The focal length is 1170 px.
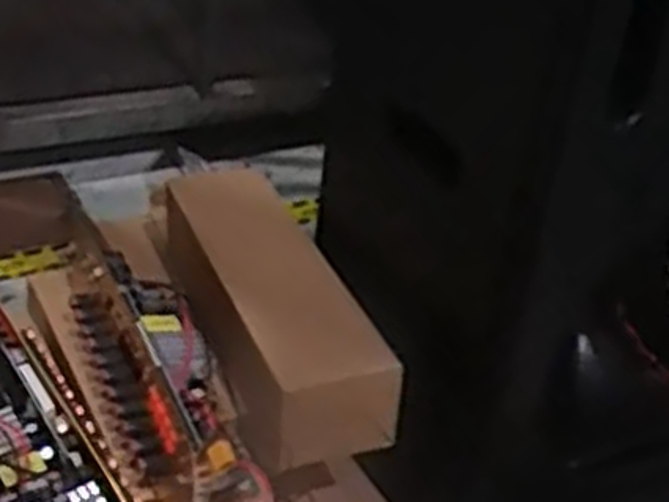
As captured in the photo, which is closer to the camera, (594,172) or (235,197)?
(594,172)

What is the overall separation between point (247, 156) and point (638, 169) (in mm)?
762

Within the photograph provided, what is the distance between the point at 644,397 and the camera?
33.83 inches

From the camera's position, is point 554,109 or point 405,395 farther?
point 405,395

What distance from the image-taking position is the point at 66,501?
706 mm

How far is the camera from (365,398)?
2.728 ft

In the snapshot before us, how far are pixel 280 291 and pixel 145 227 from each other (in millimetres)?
233

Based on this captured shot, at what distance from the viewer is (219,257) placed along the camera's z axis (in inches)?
34.63

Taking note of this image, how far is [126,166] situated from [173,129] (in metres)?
0.072

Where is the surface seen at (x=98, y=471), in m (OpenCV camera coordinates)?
(-0.145, 0.135, 0.712)

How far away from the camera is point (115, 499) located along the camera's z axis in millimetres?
703

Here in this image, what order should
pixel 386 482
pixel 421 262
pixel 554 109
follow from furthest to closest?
pixel 386 482 → pixel 421 262 → pixel 554 109

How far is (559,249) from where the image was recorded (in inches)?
30.16

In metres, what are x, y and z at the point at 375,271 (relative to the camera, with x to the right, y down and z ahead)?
(0.029, 0.014, 0.818)

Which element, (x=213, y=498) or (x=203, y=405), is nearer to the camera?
(x=213, y=498)

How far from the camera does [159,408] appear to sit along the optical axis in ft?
2.556

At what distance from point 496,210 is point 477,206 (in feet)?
0.047

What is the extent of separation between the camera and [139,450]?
78.1 cm

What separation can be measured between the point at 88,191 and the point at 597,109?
738mm

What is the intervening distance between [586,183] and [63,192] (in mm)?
655

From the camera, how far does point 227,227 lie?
34.69 inches

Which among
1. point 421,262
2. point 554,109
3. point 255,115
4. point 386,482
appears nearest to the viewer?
point 554,109

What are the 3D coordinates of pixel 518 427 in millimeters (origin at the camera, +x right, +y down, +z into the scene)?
(131, 125, 830)
